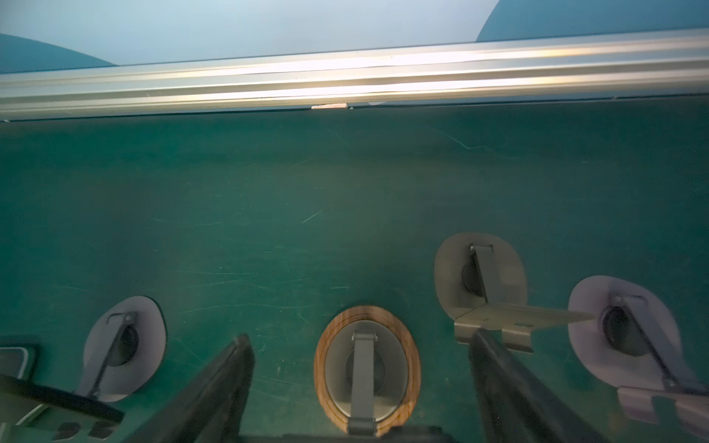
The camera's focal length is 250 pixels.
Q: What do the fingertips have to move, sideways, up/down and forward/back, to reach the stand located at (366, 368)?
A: 0.9 cm to the right / 10.1 cm down / 5.4 cm forward
